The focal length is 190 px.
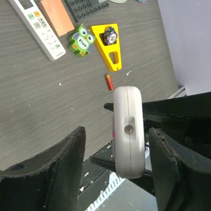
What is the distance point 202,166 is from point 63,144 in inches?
2.78

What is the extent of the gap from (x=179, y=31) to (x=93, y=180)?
64.5cm

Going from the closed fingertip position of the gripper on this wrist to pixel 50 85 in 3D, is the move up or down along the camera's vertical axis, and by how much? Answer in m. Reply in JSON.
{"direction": "up", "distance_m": 0.061}

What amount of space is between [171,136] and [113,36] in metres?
0.385

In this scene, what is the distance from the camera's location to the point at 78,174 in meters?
0.124

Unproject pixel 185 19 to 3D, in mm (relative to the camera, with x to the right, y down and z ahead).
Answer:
(312, -334, 708)

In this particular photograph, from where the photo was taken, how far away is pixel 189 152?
91 mm

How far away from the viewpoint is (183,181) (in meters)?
0.071

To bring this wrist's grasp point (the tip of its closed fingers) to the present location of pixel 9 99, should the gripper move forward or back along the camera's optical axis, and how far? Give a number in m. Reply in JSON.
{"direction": "forward", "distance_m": 0.217}

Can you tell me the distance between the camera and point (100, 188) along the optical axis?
19.37 inches

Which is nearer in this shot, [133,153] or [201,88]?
[133,153]

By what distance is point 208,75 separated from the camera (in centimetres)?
73.4

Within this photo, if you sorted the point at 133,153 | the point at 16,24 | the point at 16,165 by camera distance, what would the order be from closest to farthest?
the point at 16,165
the point at 133,153
the point at 16,24

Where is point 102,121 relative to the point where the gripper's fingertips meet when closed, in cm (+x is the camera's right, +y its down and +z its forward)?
(-1.8, 2.3, 36.1)

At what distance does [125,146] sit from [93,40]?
1.381 feet

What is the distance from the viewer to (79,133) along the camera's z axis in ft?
0.417

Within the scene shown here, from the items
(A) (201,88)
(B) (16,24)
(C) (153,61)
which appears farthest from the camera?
(A) (201,88)

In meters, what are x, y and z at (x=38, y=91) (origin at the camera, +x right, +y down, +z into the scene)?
(-0.136, -0.028, 0.401)

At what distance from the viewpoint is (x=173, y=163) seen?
8.2cm

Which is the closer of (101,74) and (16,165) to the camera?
(16,165)

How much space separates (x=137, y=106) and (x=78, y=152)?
0.155 feet

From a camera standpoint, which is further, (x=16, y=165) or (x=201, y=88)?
(x=201, y=88)

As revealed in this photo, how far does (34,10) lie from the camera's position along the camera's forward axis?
383 millimetres

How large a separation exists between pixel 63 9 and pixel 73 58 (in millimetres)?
107

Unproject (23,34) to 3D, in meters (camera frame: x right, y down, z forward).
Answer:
(-0.160, -0.140, 0.387)

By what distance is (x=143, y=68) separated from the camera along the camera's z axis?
0.637 metres

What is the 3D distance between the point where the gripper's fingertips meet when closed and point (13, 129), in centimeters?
28.5
